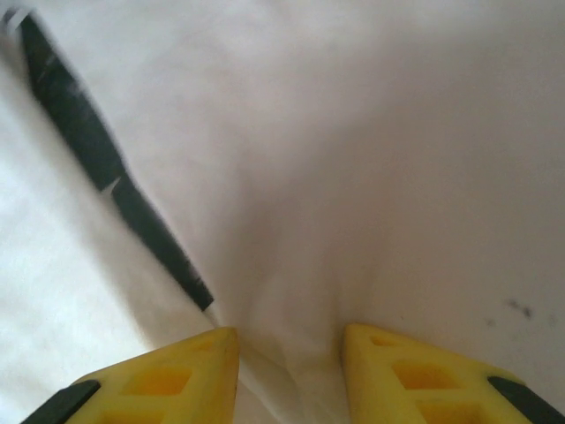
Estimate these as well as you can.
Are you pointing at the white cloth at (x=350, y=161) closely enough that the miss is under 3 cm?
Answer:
no
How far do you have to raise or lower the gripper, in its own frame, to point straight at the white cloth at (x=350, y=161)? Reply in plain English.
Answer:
You'd move 4.6 cm up.
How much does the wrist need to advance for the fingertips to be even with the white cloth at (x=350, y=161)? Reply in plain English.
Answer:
1.5 cm more.
